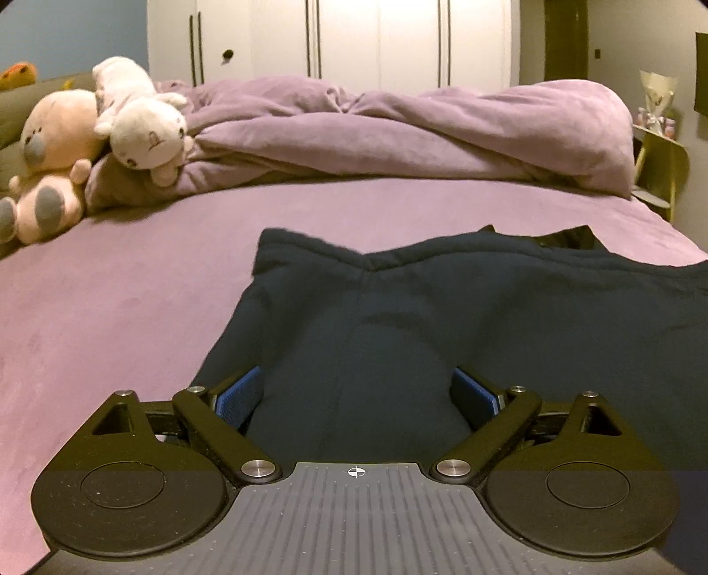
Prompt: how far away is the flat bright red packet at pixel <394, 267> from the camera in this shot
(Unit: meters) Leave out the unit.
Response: Not in this picture

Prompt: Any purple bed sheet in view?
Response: Yes

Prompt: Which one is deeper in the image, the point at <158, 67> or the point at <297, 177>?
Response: point at <158, 67>

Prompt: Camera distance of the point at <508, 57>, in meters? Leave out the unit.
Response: 1.535

